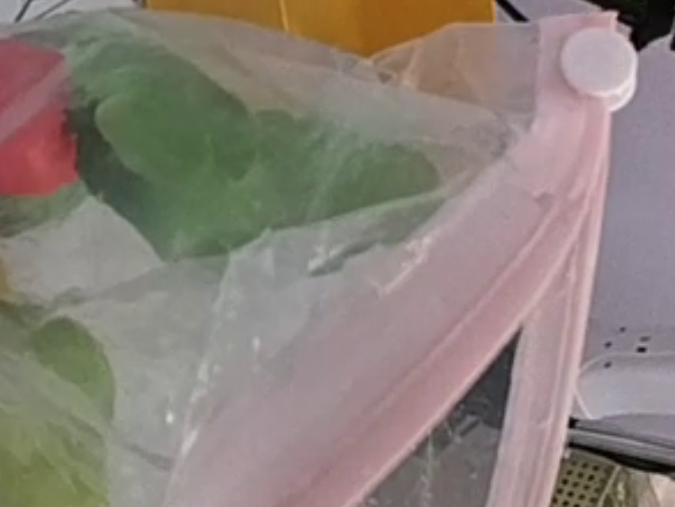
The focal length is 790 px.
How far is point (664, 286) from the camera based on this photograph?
2.548 ft

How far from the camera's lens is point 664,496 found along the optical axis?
1.222 m

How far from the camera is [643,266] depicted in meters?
0.777

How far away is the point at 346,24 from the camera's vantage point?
54.7cm
